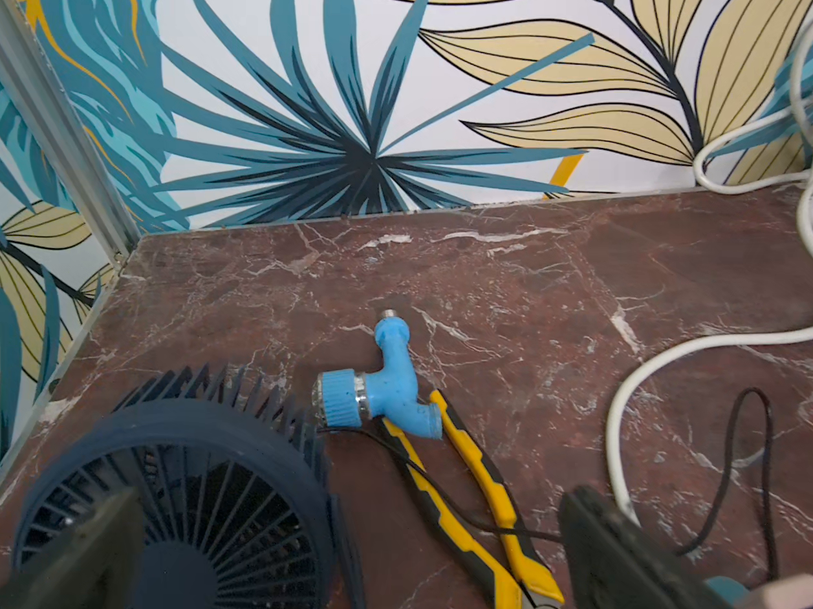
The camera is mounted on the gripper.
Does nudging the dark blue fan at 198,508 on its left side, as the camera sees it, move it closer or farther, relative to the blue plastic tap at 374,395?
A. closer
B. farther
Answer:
A. closer
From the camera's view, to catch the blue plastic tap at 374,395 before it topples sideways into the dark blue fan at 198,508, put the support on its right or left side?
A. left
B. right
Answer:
A. left
